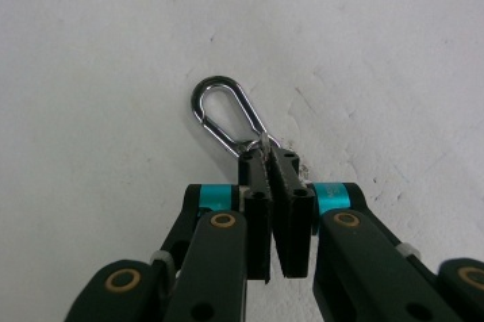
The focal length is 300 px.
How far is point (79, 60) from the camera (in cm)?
12.5
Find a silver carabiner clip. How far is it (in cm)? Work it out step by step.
Position in the image: (218, 83)
Edge pixels: (211, 133), (252, 106)
Apparent span = sqrt((252 - 211)^2 + (133 - 106)^2) = 49 px
Actual span ≈ 2.1 cm
Depth = focal length * actual span / apparent span = 300 * 2.1 / 49 = 12.9 cm
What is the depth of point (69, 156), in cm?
12.4
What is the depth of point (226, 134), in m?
0.127
